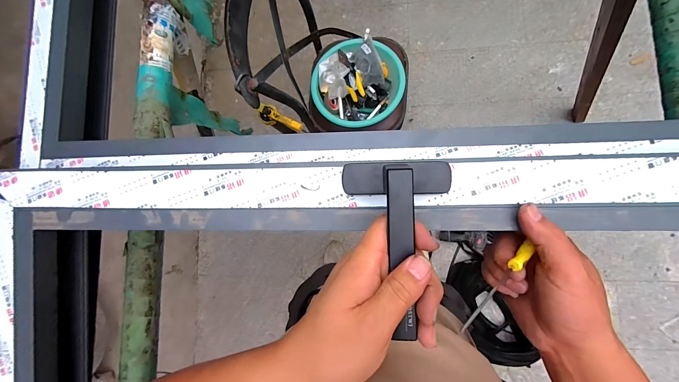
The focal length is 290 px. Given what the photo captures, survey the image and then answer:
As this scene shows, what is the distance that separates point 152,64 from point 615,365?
69.2 centimetres

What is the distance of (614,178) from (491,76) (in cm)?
145.8

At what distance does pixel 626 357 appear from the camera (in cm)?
24.5

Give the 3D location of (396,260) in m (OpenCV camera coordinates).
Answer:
(0.045, 0.055, 0.227)

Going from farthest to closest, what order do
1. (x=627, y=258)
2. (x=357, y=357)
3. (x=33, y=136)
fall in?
(x=627, y=258) → (x=33, y=136) → (x=357, y=357)

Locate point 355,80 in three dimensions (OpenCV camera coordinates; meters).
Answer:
(0.056, -0.381, 0.994)

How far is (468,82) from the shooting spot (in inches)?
58.99

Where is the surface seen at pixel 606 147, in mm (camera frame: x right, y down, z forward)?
(295, -48, 317)

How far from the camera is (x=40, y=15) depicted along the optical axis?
41.5 cm

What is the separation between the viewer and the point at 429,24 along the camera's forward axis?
155.5 centimetres

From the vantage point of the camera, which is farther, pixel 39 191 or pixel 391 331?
pixel 39 191

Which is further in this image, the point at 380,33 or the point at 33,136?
the point at 380,33

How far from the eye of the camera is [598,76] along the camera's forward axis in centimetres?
93.4

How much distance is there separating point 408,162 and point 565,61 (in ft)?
5.688

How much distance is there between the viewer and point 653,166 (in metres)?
0.258

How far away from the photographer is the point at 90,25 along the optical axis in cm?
44.9

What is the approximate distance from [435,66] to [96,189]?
157.5 centimetres

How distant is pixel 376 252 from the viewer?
21.9cm

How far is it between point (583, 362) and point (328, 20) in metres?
1.822

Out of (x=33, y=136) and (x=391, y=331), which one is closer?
(x=391, y=331)

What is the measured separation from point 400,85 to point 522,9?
1.114 m

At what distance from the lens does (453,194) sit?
27.7cm

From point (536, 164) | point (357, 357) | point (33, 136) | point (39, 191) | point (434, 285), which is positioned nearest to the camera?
point (357, 357)
